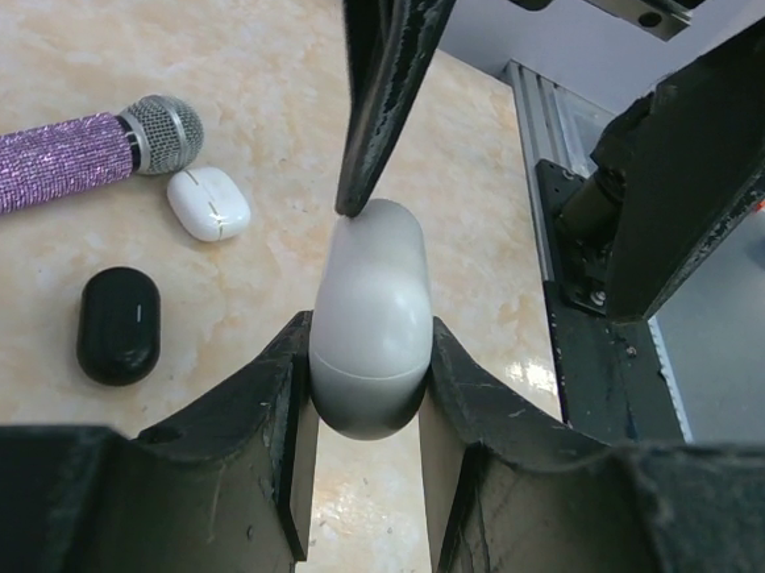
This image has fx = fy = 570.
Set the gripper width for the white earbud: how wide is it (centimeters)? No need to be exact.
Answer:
2 centimetres
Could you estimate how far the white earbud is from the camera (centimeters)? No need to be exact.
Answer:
11 centimetres
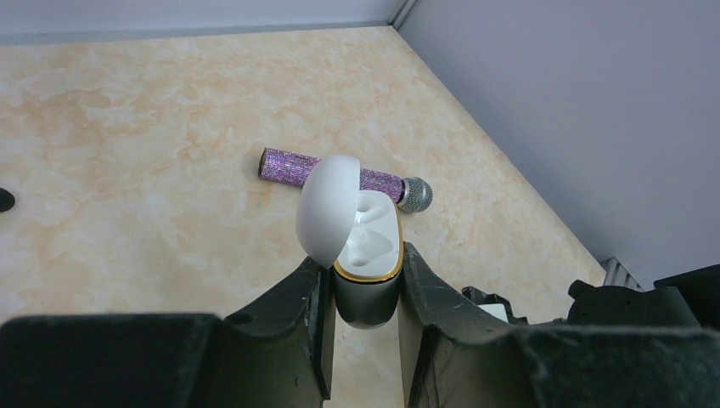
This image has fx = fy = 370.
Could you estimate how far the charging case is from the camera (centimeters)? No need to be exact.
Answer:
11 centimetres
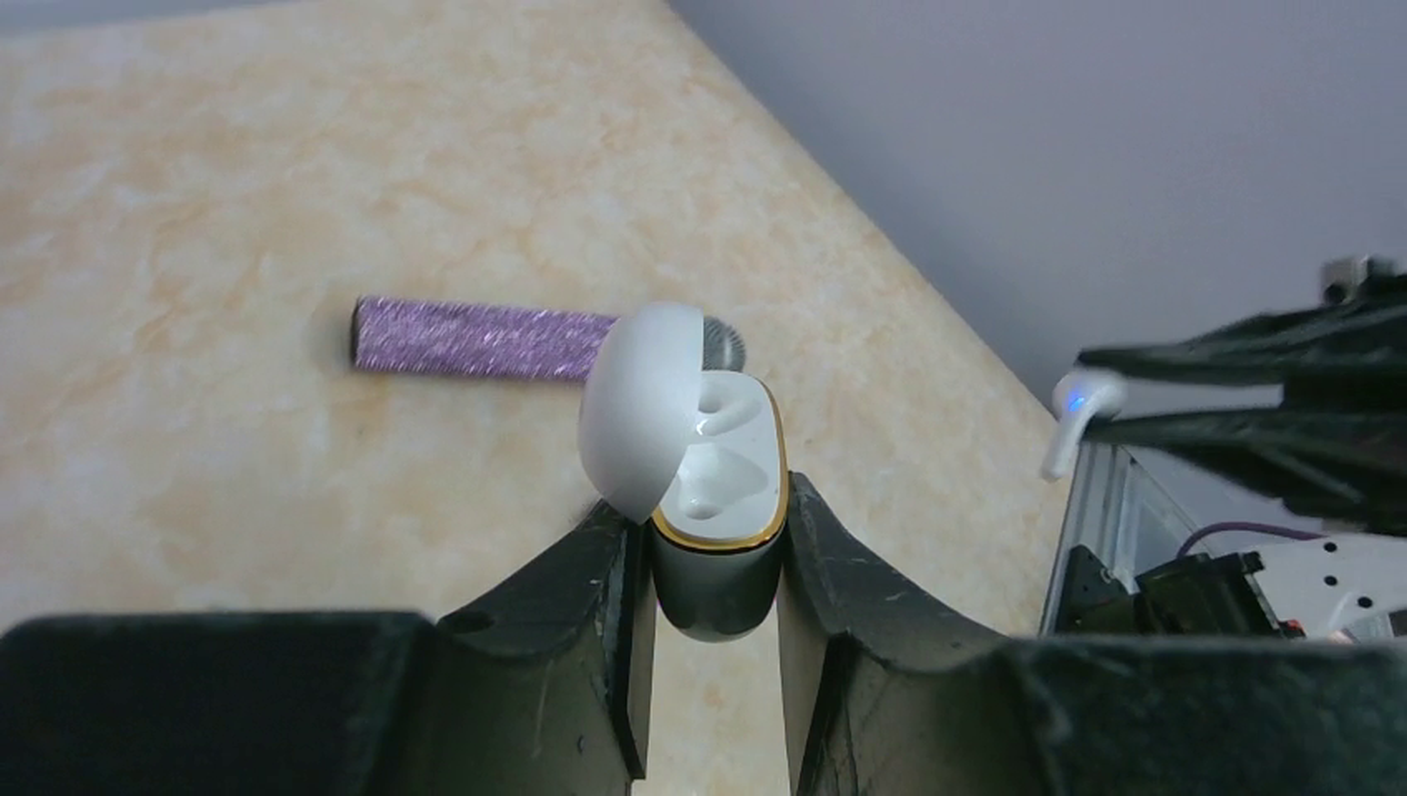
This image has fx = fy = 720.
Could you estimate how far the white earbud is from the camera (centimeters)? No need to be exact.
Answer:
18 centimetres
